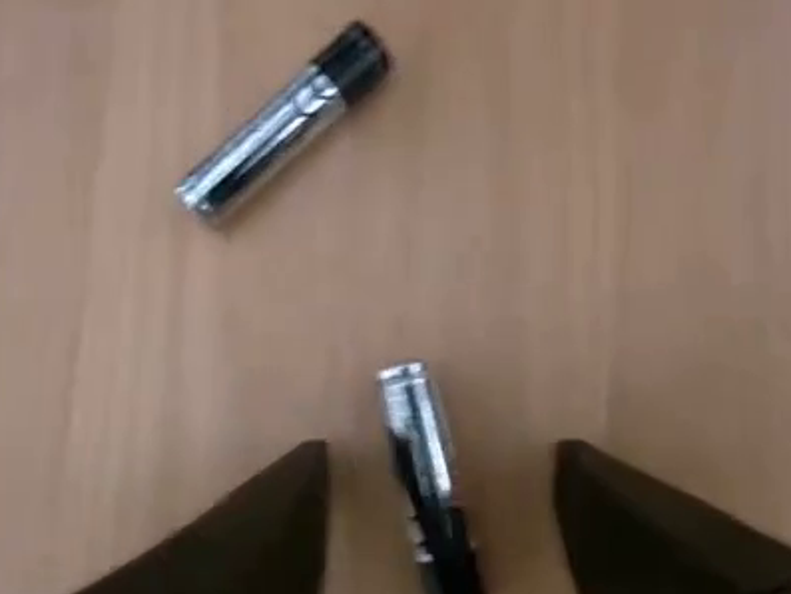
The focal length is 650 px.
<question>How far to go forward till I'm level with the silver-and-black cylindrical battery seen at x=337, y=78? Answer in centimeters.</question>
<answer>About 1.9 centimeters, forward only.</answer>
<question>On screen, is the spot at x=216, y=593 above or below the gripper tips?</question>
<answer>In the image, the spot at x=216, y=593 is below the gripper tips.</answer>
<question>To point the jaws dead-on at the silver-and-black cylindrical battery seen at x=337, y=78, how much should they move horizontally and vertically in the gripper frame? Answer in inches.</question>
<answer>It's 0.8 inches to the left and 2.5 inches up in the gripper's frame.</answer>
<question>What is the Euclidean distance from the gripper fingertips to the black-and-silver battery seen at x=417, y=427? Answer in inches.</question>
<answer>0.4 inches, roughly.</answer>
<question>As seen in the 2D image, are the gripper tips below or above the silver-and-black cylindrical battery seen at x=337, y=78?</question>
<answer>In the 2D image, the gripper tips are below the silver-and-black cylindrical battery seen at x=337, y=78.</answer>
